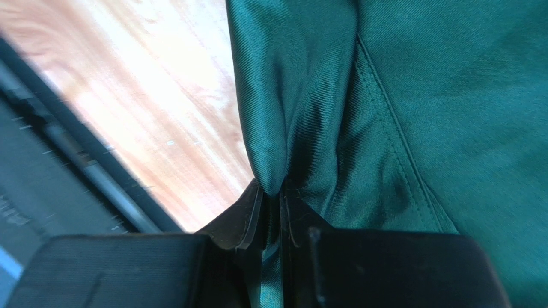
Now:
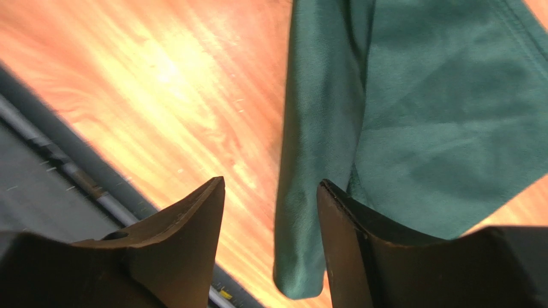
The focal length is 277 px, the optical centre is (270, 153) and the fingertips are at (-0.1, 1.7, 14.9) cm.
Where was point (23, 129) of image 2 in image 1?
[2, 78]
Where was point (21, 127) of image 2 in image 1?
[1, 75]
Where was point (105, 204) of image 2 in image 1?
[89, 175]
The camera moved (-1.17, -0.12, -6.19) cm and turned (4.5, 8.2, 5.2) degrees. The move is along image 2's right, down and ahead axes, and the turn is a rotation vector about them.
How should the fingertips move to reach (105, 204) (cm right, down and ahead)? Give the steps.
In image 1: (89, 175)
Lens distortion: small
Corrected for the turn = (89, 175) rotated by (-4.5, -8.2, -5.2) degrees = (28, 221)
Parallax in x = 28 - 105 = -77 px
Pixels from centre = 28 - 270 = -242 px
Depth = (focal length * move right - pixels from centre * move ahead) / parallax = (277 * (-1.17) - (-242) * (-6.19)) / (-77) = (-324.09 - 1497.98) / (-77) = -1822.07 / (-77) = 23.7 cm
Right of the camera: about -14.4 cm
Down from the camera: about 4.4 cm
From the fingertips = (right, down, depth) - fingertips = (-14.4, 4.4, 23.7) - (-0.1, 1.7, 14.9) = (-14.3, 2.7, 8.8) cm
Between the fingers? no
